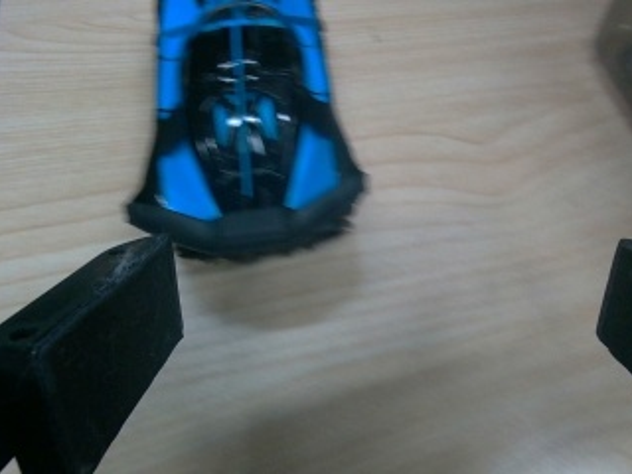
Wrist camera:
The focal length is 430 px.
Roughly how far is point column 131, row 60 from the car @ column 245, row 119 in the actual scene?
9.2 cm
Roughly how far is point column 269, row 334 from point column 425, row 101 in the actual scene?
11.7 cm
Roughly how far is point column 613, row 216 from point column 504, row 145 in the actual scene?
4.9 cm
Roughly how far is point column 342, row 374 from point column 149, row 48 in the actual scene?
17.0 cm
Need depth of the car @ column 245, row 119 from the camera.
14.3 cm
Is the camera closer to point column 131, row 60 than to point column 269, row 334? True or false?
false
